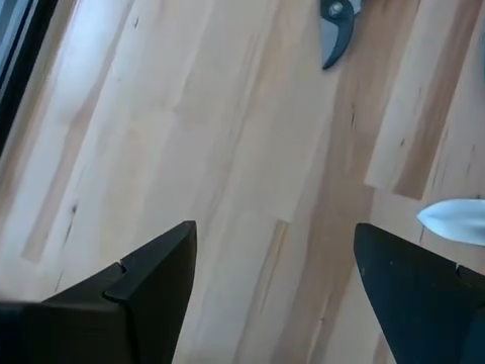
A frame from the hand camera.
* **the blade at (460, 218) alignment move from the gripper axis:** Right by 14.8 cm; down by 5.0 cm.
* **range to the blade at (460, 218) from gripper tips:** 19.7 cm.
